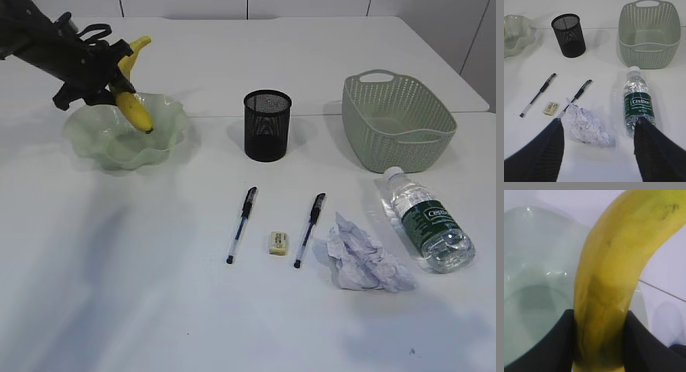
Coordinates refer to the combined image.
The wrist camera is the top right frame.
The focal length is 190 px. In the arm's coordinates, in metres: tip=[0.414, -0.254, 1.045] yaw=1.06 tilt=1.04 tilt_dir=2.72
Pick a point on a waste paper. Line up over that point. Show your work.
Waste paper: at (585, 127)
Going straight down, the gripper lands at: (616, 181)
Error right in the picture: about -0.053 m
Error up in the picture: about 0.092 m
Picture right, in the arm's axes = (cos(yaw), sin(yaw)) = (cos(1.06), sin(1.06)) = (0.489, 0.872)
Picture up, in the arm's axes = (-sin(yaw), cos(yaw)) = (-0.872, 0.489)
Move = error right * picture right + error up * picture up = -0.053 * (0.489, 0.872) + 0.092 * (-0.872, 0.489) = (-0.106, -0.001) m
Target = tip + move = (0.414, -0.254) + (-0.106, -0.001) = (0.308, -0.255) m
Length of the move = sqrt((-0.106)^2 + (-0.001)^2) = 0.106 m
Lined up before moving (within 0.02 m)? 0.106 >= 0.02, so no
